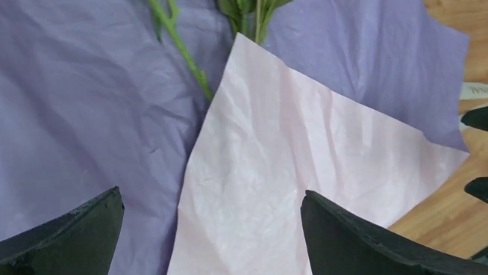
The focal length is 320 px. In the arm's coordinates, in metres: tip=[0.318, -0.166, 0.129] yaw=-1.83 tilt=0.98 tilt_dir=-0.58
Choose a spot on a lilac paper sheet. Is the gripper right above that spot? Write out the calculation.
Lilac paper sheet: pixel (49, 106)
Spot straight below the gripper: (154, 182)
Offset right in the picture: about -0.071 m
Offset up in the picture: about 0.048 m
Picture right, in the arm's axes = (cos(yaw), sin(yaw)) = (cos(-1.83), sin(-1.83)) = (-0.256, -0.967)
Picture up, in the arm's axes = (-sin(yaw), cos(yaw)) = (0.967, -0.256)
Move = offset right * picture right + offset up * picture up = -0.071 * (-0.256, -0.967) + 0.048 * (0.967, -0.256) = (0.065, 0.056) m
Target = tip + move = (0.318, -0.166) + (0.065, 0.056) = (0.383, -0.110) m
Distance to move = sqrt(0.065^2 + 0.056^2) = 0.086 m
Lined up (within 0.02 m)? 0.086 >= 0.02, so no
